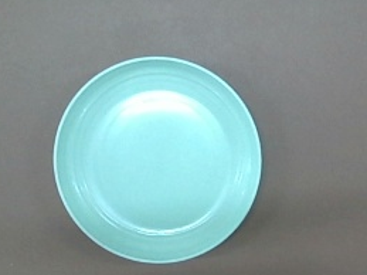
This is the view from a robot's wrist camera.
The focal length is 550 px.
To pick up the green plate seen at x=157, y=160, how wide is it across?
a: 7.8 inches
b: 1.8 inches
c: 3.7 inches
d: 0.9 inches
a
Estimate the camera's range to the green plate seen at x=157, y=160.
a: 33.9 inches
b: 53.7 inches
c: 85.0 inches
d: 21.4 inches
d
